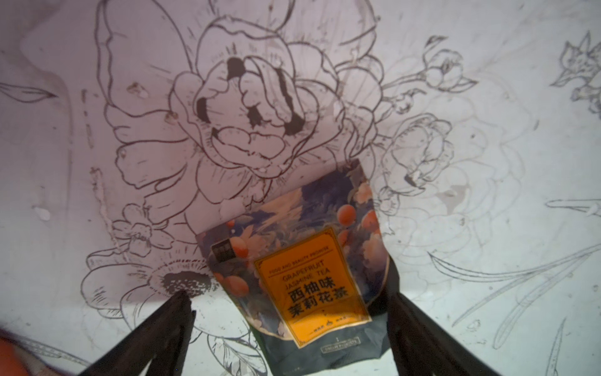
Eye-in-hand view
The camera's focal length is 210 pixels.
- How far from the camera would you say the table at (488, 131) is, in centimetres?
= 8.6
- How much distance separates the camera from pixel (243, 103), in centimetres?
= 8.0
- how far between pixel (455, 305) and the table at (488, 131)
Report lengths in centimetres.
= 8.4
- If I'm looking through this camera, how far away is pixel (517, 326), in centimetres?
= 11.6
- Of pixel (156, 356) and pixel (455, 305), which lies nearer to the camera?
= pixel (156, 356)
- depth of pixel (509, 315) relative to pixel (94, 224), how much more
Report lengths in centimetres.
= 2.3
